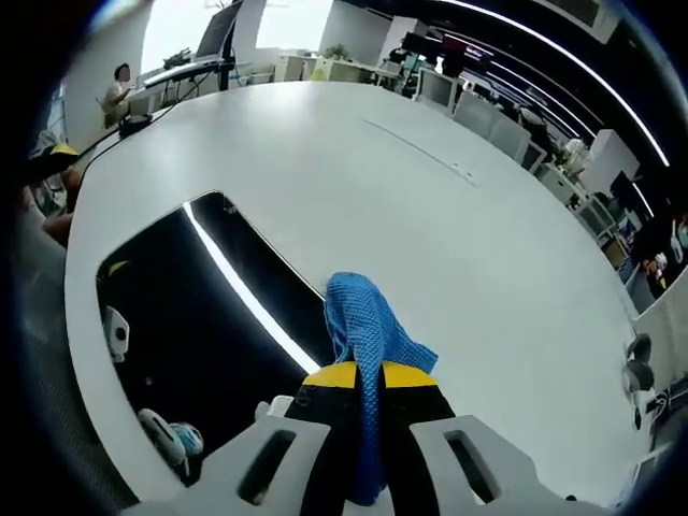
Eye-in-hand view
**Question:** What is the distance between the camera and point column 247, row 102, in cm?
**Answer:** Approximately 38.8 centimeters.

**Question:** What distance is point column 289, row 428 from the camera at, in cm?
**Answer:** Approximately 5.3 centimeters.

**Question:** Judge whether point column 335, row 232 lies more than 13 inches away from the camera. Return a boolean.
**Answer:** False

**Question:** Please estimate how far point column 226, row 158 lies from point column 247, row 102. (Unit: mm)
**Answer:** Approximately 307 millimeters.

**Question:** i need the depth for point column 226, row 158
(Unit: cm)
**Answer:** Approximately 22.7 centimeters.

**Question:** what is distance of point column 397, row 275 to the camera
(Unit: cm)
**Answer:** Approximately 17.8 centimeters.

